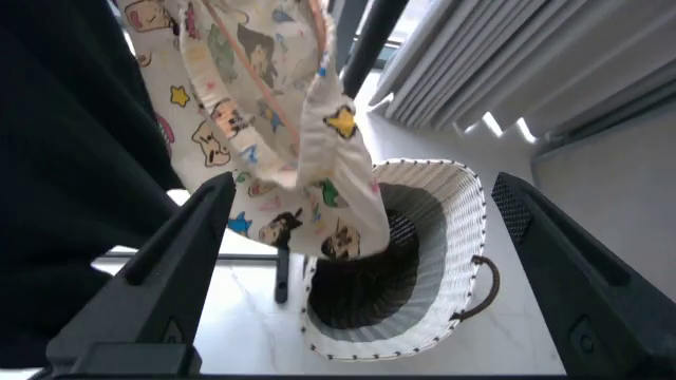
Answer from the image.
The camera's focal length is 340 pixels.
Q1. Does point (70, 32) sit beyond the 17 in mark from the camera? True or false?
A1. false

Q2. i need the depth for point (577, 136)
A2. It's 50.5 in away.

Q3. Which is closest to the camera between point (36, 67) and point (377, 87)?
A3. Point (36, 67) is closest.

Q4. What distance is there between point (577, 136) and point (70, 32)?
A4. Straight line: 59.4 in.

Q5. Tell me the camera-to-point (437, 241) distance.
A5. Around 36.7 in.

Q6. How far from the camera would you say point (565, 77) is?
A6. It's about 43.0 in away.

